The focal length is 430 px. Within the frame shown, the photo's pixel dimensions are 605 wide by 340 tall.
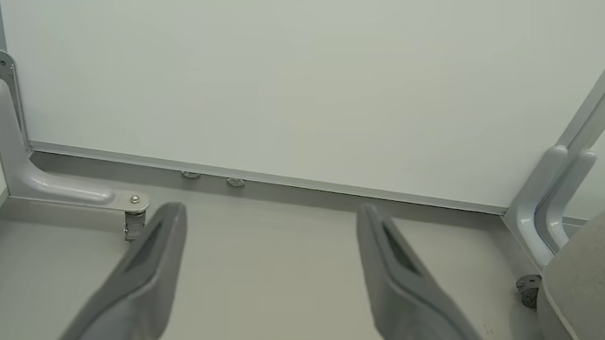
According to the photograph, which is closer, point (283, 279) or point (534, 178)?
point (283, 279)

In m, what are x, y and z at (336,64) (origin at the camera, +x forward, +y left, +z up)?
(0.695, -0.052, 0.167)

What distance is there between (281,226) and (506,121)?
442 millimetres

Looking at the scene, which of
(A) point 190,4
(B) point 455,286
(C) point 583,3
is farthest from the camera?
(B) point 455,286

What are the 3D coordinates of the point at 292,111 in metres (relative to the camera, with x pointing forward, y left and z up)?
(0.731, 0.017, 0.099)

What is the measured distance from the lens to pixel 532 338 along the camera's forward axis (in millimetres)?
736

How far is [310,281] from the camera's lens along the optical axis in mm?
718

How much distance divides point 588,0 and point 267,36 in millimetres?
488

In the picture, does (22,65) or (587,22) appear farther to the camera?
(587,22)

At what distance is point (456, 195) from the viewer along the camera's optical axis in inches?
34.56

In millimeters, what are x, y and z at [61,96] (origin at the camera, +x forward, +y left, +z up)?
(663, 391, 121)

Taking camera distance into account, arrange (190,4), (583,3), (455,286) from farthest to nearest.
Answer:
(455,286) > (583,3) > (190,4)

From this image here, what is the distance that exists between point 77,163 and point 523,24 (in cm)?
79.6

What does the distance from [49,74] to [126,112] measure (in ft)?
0.424

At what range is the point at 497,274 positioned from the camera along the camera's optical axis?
2.788ft

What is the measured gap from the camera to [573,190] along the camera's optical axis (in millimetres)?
887

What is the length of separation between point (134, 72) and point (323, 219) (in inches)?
17.56

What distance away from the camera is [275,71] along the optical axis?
2.252ft

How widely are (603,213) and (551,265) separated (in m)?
0.109

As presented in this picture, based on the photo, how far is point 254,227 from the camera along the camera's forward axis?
0.787 meters

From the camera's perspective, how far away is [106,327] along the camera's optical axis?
0.069 meters

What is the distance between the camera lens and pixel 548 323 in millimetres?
664

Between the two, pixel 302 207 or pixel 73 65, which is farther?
pixel 302 207
